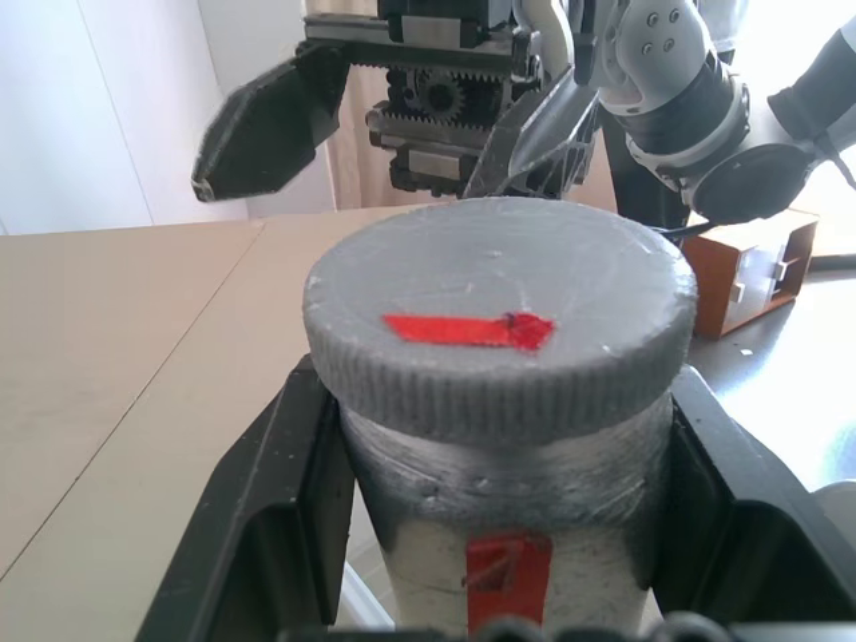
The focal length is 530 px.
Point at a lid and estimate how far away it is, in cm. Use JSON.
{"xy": [498, 321], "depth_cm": 5.9}
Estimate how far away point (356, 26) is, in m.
0.155
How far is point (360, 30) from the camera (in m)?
0.155
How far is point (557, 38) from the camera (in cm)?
14.5
